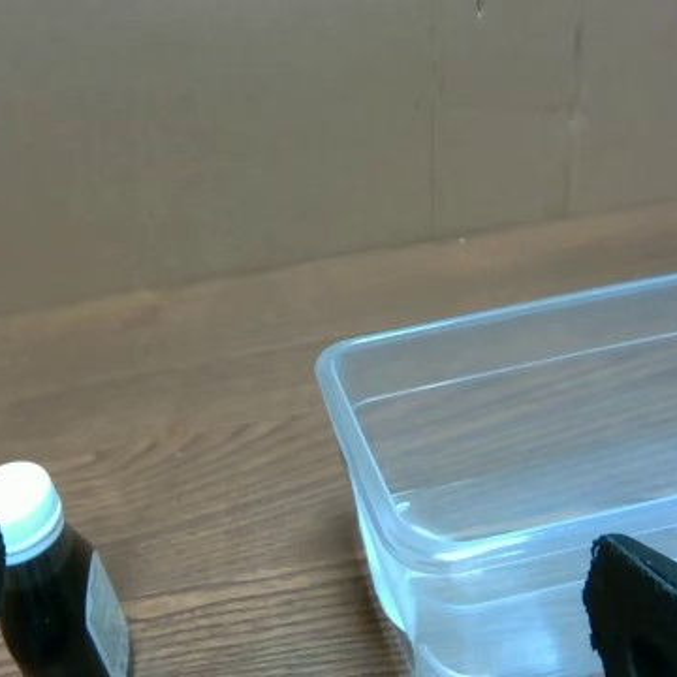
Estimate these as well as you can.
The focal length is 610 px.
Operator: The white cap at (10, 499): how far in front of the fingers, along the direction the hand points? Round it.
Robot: 9 cm.
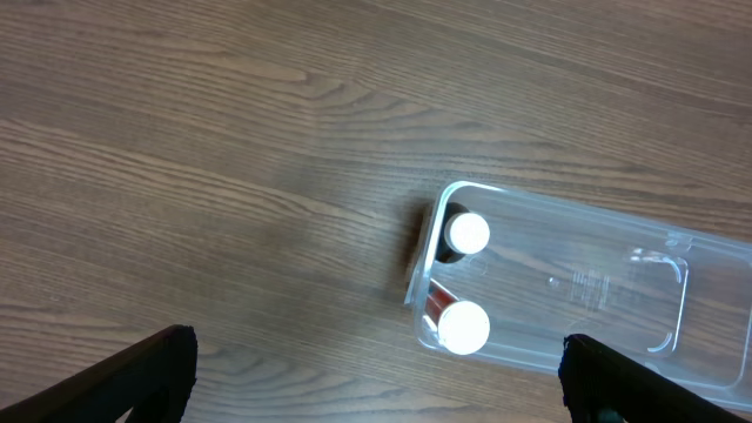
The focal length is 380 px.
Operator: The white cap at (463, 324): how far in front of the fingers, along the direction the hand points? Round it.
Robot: 12 cm.
